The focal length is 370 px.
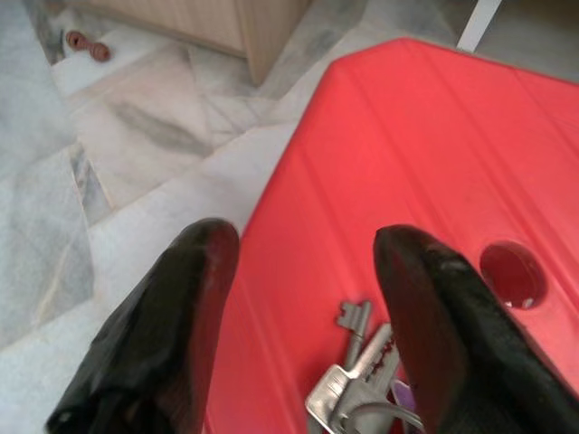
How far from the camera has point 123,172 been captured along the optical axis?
732mm

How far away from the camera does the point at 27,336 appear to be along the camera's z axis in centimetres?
62.3

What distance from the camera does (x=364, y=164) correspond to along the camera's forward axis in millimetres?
196

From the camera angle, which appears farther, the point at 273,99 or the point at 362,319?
the point at 273,99

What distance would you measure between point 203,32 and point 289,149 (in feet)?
2.036

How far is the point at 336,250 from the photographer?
17.8 cm

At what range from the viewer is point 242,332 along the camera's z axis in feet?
0.544

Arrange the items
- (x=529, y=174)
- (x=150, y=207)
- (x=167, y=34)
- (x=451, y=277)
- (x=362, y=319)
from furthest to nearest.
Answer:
(x=167, y=34)
(x=150, y=207)
(x=529, y=174)
(x=362, y=319)
(x=451, y=277)

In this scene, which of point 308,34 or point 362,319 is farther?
point 308,34

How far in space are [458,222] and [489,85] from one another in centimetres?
9.1

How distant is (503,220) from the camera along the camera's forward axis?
0.180 meters

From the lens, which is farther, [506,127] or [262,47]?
[262,47]

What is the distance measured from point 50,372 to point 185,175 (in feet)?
1.321

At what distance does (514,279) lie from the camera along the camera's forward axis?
0.179m

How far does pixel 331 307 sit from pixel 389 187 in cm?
6.9

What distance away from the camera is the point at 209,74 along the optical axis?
0.811 meters

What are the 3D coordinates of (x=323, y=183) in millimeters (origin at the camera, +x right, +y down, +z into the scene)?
(19, -15, 193)

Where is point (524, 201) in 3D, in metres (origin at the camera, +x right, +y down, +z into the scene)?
(0.120, -0.005, 0.184)

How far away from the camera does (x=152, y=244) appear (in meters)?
0.671

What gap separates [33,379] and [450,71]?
730mm

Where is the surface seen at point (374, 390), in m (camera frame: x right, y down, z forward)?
(0.037, 0.075, 0.154)

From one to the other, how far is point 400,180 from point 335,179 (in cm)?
3.4

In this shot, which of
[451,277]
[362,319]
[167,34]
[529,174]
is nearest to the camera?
[451,277]
